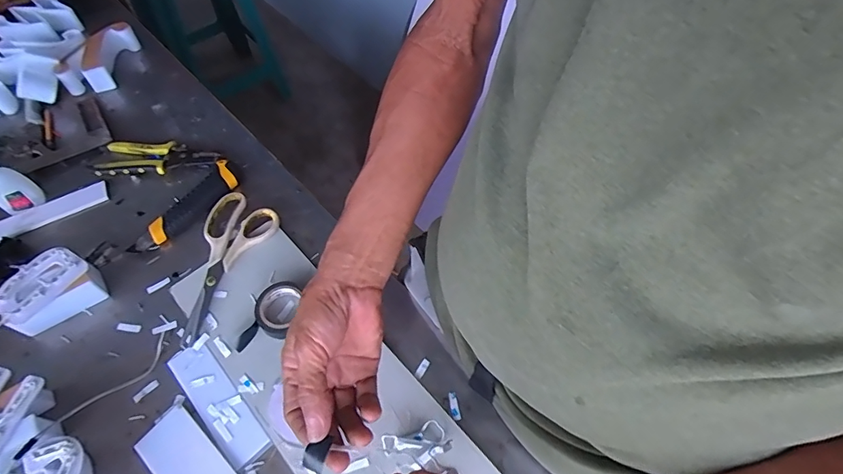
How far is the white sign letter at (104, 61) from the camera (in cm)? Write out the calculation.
Edges: (127, 24), (89, 85)
True size parallel to the image plane ≈ 11.7 cm
Size in the image = √((127 - 89)² + (85 - 24)²) = 72 px
Focal length ≈ 450 px
Depth = focal length · true size / size in the image = 450 · 11.7 / 72 = 73.1 cm
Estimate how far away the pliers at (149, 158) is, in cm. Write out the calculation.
Edges: (91, 164), (216, 163)
True size parallel to the image plane ≈ 17.1 cm
Size in the image = √((216 - 91)² + (164 - 163)²) = 125 px
Depth = focal length · true size / size in the image = 450 · 17.1 / 125 = 61.6 cm
